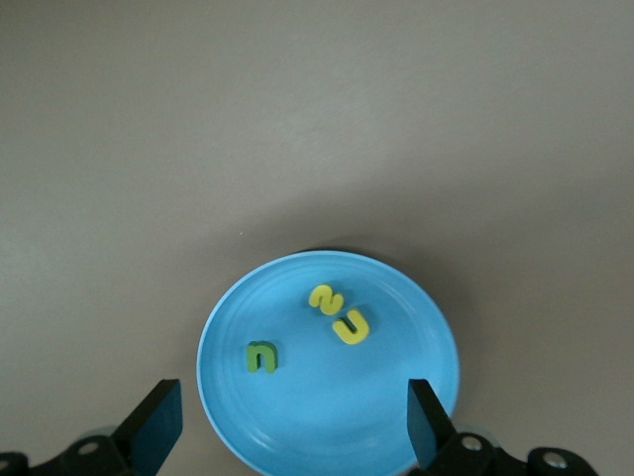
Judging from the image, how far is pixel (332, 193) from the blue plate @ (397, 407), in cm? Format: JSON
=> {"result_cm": 17.7}
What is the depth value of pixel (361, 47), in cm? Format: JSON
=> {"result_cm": 26.6}
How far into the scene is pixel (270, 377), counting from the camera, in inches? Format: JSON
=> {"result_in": 12.1}
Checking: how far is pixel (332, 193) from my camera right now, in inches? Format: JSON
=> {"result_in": 11.2}
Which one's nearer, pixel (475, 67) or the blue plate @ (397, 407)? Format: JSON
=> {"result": "pixel (475, 67)"}
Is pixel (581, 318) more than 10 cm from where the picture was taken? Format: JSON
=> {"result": true}
